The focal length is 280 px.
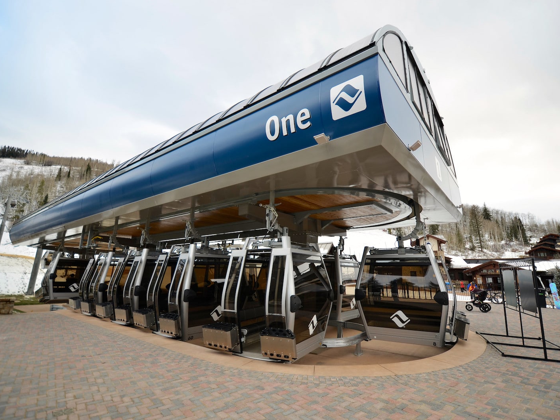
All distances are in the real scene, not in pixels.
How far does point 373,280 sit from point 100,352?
5.26m

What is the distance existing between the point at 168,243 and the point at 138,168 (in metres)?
9.39

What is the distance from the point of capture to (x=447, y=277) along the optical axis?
581 cm

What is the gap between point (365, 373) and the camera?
3.94 meters

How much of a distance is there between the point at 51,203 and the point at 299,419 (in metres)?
14.4

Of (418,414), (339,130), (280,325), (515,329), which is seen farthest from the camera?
(515,329)

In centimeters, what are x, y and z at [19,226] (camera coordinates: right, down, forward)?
(-1531, 98, 1654)

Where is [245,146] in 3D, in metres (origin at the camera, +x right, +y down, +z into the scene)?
(-0.57, -1.04, 4.58)

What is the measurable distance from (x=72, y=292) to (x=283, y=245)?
1260 cm

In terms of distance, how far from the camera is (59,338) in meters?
5.95

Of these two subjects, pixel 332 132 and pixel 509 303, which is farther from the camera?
pixel 509 303

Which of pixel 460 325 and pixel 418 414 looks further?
pixel 460 325

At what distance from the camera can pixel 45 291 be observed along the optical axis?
12696 millimetres

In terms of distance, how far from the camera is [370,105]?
10.3 ft

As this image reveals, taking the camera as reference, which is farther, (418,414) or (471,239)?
(471,239)

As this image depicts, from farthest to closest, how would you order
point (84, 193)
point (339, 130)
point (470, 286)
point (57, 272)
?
point (470, 286) → point (57, 272) → point (84, 193) → point (339, 130)

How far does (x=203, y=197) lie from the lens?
6293mm

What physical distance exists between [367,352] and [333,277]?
222 cm

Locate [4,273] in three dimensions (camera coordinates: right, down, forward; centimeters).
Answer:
(-2082, 479, 2126)

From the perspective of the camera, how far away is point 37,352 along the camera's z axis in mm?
4889

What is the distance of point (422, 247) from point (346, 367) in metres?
2.76

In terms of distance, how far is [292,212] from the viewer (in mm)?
8288

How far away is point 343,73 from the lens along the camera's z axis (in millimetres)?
3527
